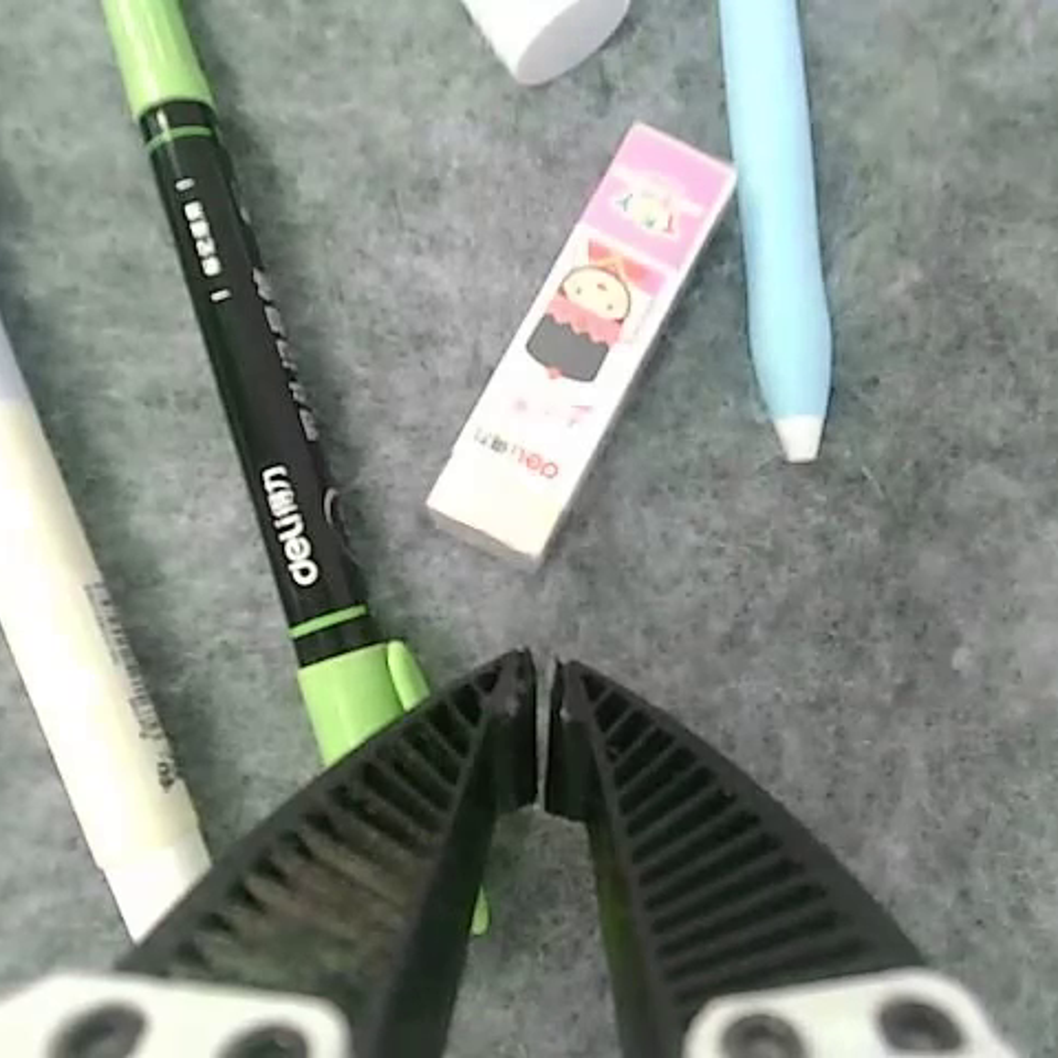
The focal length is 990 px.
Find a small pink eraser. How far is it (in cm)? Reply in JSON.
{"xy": [536, 430], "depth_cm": 12.5}
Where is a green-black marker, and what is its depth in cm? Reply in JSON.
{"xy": [360, 677], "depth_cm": 12.4}
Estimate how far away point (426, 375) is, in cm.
13.9
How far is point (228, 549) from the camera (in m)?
0.134
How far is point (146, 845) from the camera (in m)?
0.118
